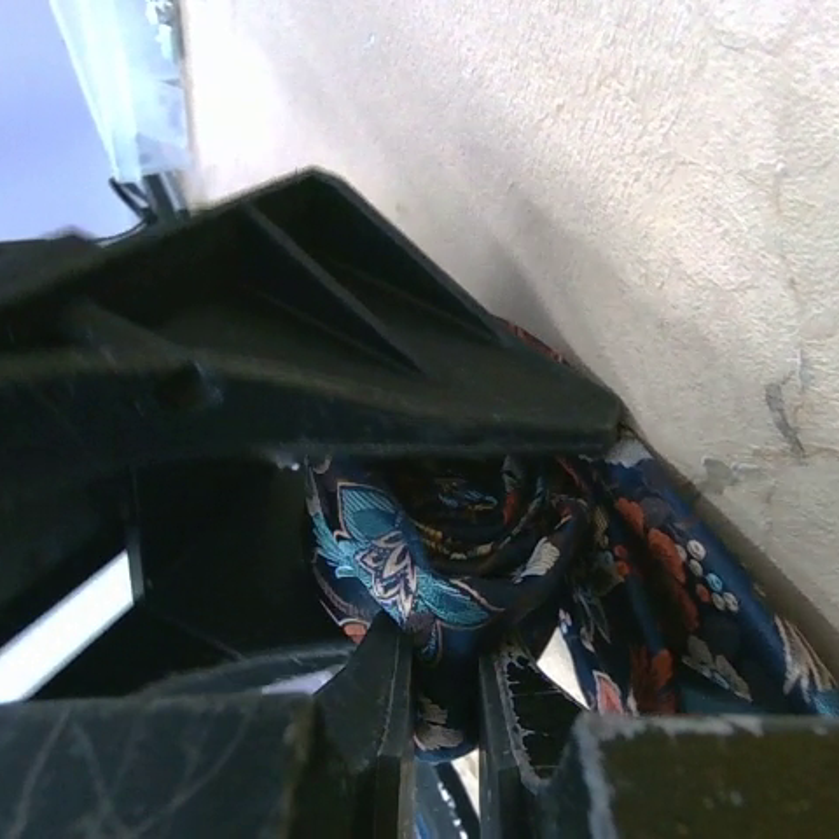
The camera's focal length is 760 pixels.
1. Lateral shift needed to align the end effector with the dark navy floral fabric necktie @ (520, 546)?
Right by 1.2 centimetres.
